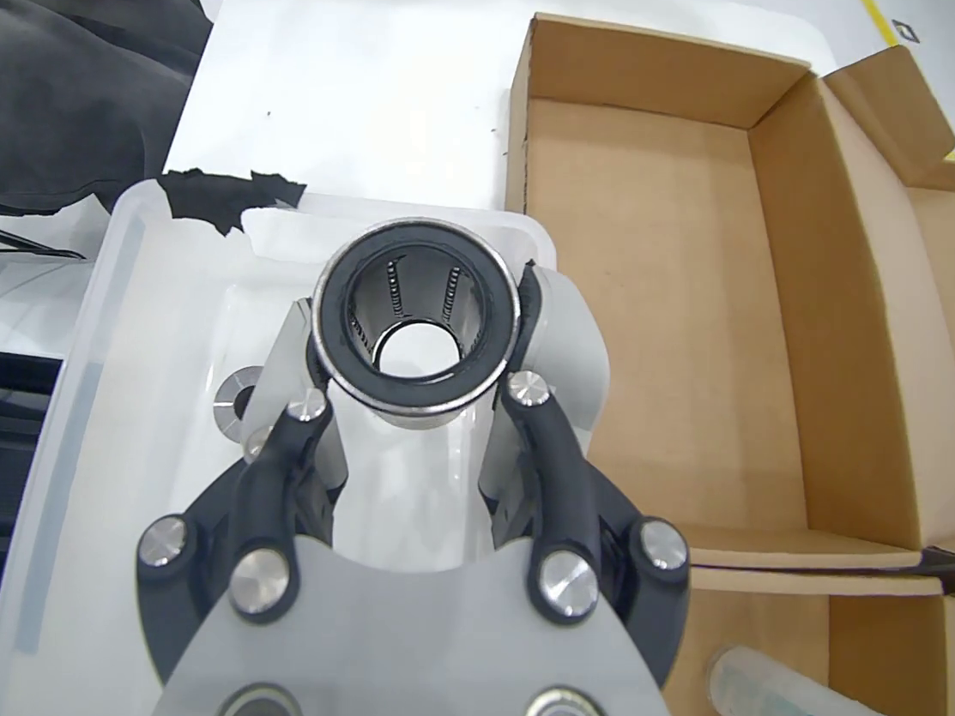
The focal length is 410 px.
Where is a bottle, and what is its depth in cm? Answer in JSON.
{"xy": [789, 707], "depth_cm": 15.7}
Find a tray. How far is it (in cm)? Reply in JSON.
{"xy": [69, 379], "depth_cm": 15.5}
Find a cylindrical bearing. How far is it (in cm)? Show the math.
Pixel: (418, 389)
Edge pixels: (316, 285), (513, 351)
Size in the image = √((513 - 316)² + (351 - 285)²) = 208 px
Real size ≈ 5.3 cm
Distance from the camera = focal length · real size / size in the image = 410 · 5.3 / 208 = 10.4 cm
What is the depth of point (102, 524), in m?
0.21
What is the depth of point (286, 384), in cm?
9.6
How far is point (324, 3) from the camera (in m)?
0.36
